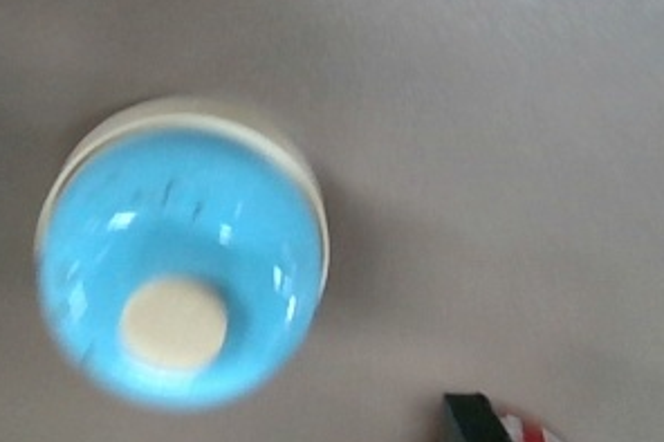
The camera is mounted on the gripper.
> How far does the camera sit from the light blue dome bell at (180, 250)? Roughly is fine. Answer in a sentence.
As far as I can tell, the light blue dome bell at (180, 250) is 0.16 m from the camera.
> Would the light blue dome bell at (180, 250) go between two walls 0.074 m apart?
Yes.
